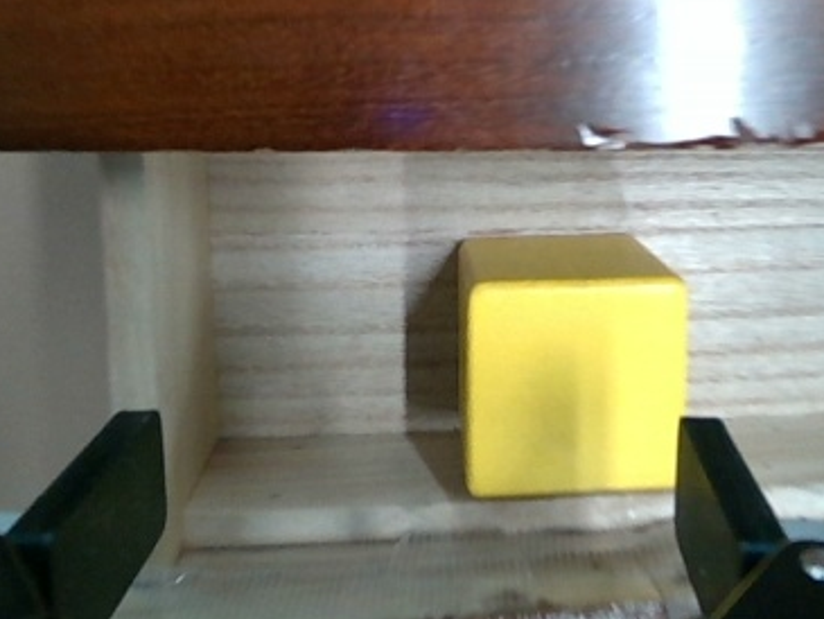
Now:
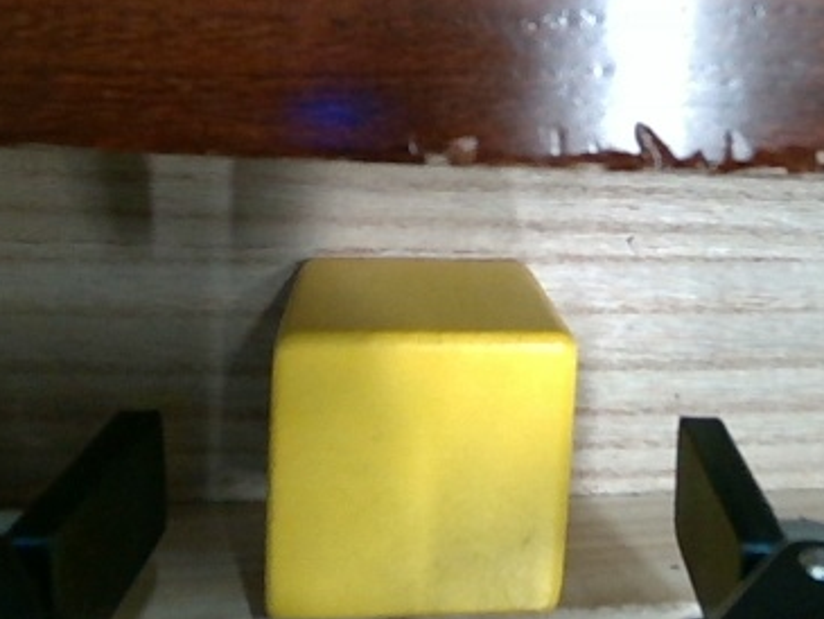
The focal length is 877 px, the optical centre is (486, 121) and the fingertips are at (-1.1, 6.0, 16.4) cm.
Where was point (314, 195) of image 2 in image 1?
[467, 189]
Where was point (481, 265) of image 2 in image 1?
[600, 238]
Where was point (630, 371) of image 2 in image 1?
[721, 319]
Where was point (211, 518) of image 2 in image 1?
[402, 443]
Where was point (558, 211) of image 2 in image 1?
[657, 193]
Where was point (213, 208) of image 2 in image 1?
[390, 203]
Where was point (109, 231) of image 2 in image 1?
[313, 224]
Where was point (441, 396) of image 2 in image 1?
[587, 330]
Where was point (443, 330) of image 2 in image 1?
[587, 278]
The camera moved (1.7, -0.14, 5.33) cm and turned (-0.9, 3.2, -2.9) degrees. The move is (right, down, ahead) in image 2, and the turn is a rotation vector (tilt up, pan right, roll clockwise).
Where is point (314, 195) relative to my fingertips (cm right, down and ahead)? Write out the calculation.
Same point in image 1: (467, 189)
Lens distortion: small
Without the rotation = (467, 189) rotated by (0.9, -3.2, 2.9) degrees = (415, 173)
Disparity in x = 415 - 314 = 101 px
Pixels from centre = 415 - 486 = -71 px
Depth = (focal length · move right - pixels from centre · move ahead) / disparity = (877 · 1.7 - (-71) · 5.33) / 101 = (1490.9 - (-378.43)) / 101 = 1869.33 / 101 = 18.5 cm
Right of the camera = (x - centre x) · depth / focal length = (314 - 486) · 18.5 / 877 = -3.6 cm
Down from the camera = (y - centre y) · depth / focal length = (195 - 121) · 18.5 / 877 = 1.6 cm
Offset = (right, down, depth) - fingertips = (-3.6, 1.6, 18.5) - (-1.1, 6.0, 16.4) = (-2.5, -4.4, 2.1) cm
Would the fingertips close on that exact spot? no
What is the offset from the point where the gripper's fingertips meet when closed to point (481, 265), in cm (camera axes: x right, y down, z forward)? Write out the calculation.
Same point in image 1: (600, 238)
Lens distortion: small
Without the rotation = (600, 238) rotated by (0.9, -3.2, 2.9) degrees = (545, 228)
Disparity in x = 545 - 481 = 64 px
Pixels from centre = 545 - 486 = 59 px
Depth = (focal length · move right - pixels from centre · move ahead) / disparity = (877 · 1.7 - 59 · 5.33) / 64 = (1490.9 - 314.47) / 64 = 1176.43 / 64 = 18.4 cm
Right of the camera = (x - centre x) · depth / focal length = (481 - 486) · 18.4 / 877 = -0.1 cm
Down from the camera = (y - centre y) · depth / focal length = (265 - 121) · 18.4 / 877 = 3.0 cm
Offset = (right, down, depth) - fingertips = (-0.1, 3.0, 18.4) - (-1.1, 6.0, 16.4) = (1.0, -3.0, 2.0) cm
Would the fingertips close on that exact spot? no
